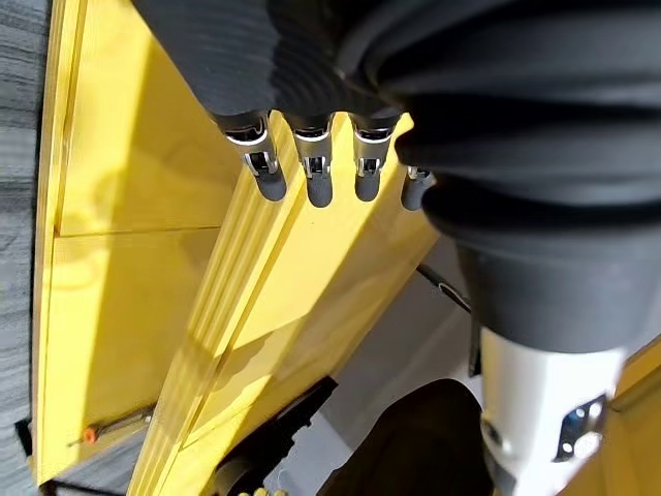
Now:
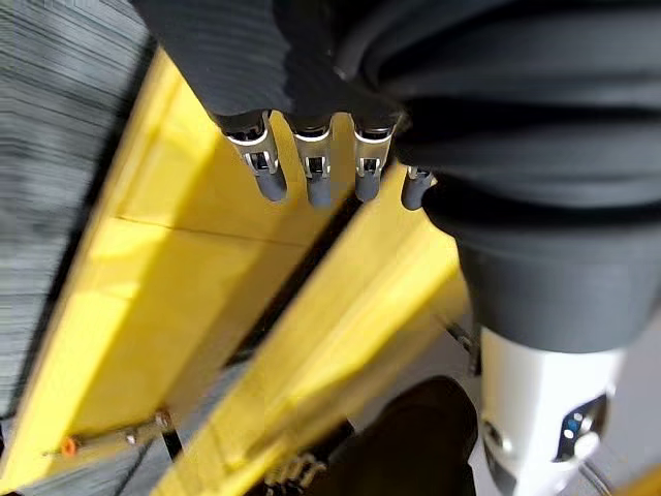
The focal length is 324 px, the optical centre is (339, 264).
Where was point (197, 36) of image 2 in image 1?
on the gripper
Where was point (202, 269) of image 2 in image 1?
[156, 260]
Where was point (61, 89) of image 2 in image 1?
out of view
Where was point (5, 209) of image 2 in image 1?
out of view
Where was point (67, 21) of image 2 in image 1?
out of view
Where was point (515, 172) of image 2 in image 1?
on the gripper
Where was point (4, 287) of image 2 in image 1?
out of view
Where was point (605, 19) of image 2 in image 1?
on the gripper
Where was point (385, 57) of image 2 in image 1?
on the gripper
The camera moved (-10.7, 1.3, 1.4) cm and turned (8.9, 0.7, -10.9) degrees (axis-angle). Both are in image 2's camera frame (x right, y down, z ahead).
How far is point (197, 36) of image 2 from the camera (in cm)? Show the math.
In image 1: it moves with the camera, so can't triangulate
Depth by eye ≈ 6.3 cm
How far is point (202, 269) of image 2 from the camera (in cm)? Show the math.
In image 1: (156, 260)
Lens distortion: small
Corrected for the turn = (156, 260) rotated by (-8.9, -0.7, 10.9) degrees = (150, 275)
Disparity in x = 150 - 202 = -52 px
Pixels from centre = 150 - 339 = -189 px
Depth = (focal length · move right - pixels from centre · move ahead) / disparity = (324 · (-10.7) - (-189) · 1.4) / (-52) = (-3466.8 - (-264.6)) / (-52) = -3202.2 / (-52) = 61.6 cm
